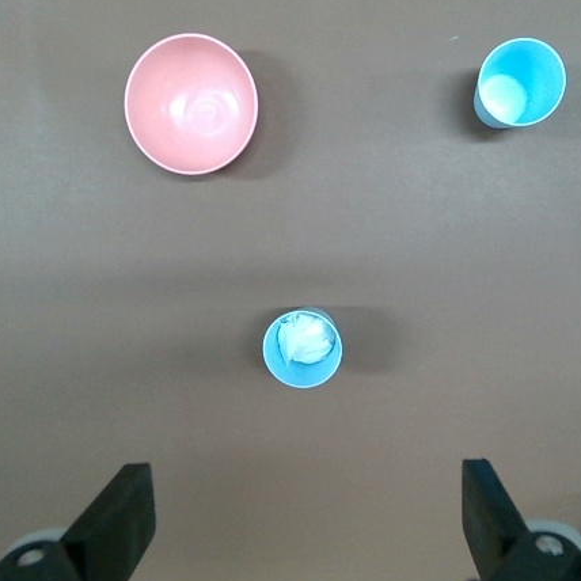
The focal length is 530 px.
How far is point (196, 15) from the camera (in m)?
0.553
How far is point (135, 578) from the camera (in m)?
0.637
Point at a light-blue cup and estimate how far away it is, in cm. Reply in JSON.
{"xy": [523, 76], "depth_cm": 52.3}
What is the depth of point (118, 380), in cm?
60.8
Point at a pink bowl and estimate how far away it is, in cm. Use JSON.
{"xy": [192, 103], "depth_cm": 55.4}
